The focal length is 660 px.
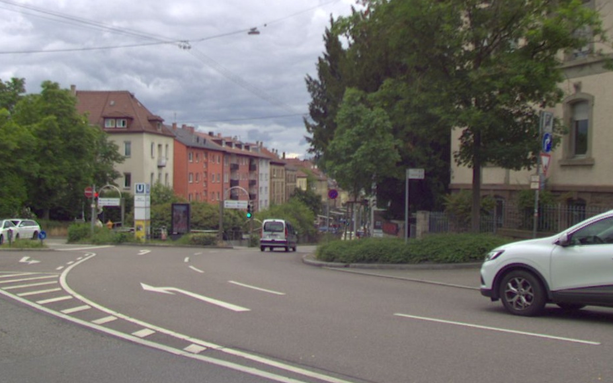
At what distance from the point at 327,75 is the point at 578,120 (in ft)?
41.2

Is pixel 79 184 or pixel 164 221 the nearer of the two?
pixel 164 221

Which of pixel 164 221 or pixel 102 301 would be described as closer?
pixel 102 301

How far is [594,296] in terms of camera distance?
30.6 ft

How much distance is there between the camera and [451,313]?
35.7 feet

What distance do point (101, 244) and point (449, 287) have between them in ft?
89.3

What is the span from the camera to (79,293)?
42.2 feet

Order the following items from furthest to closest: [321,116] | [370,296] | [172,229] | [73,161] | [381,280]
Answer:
[73,161]
[172,229]
[321,116]
[381,280]
[370,296]

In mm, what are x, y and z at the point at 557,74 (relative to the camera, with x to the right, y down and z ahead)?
(7687, -3521, 21320)

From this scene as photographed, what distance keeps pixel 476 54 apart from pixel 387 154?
513cm

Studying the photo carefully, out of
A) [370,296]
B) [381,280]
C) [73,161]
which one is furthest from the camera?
[73,161]

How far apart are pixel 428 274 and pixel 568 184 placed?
868 cm

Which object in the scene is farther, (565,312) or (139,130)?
(139,130)

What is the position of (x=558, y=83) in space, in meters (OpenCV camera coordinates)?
(7.19, -3.05, 19.88)

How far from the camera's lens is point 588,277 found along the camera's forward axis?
938cm

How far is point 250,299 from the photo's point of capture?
1236cm

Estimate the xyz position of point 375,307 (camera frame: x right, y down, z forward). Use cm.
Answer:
(112, 188, 1113)

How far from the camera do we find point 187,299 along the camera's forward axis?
11.9 meters

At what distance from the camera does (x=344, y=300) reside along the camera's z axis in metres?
12.3

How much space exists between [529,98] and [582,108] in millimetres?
4475

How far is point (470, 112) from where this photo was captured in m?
21.2

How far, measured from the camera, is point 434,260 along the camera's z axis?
21.0m

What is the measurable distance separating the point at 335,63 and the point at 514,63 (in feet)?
53.3
